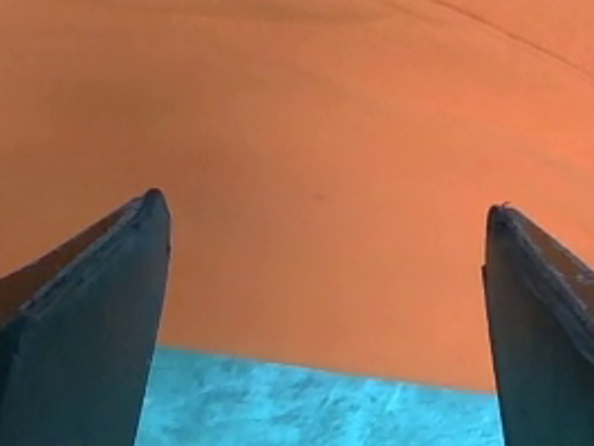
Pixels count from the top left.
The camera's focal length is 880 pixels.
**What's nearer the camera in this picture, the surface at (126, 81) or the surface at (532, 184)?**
Closer: the surface at (126, 81)

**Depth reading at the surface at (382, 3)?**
The surface at (382, 3) sits about 11.2 inches away.

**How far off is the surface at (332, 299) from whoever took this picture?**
I'd say 12.3 inches.

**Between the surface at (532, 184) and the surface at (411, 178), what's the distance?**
Close to 2.3 inches.

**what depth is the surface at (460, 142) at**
About 12.5 inches from the camera.

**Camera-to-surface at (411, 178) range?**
Approximately 12.3 inches.

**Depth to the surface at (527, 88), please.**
It's roughly 12.7 inches from the lens.

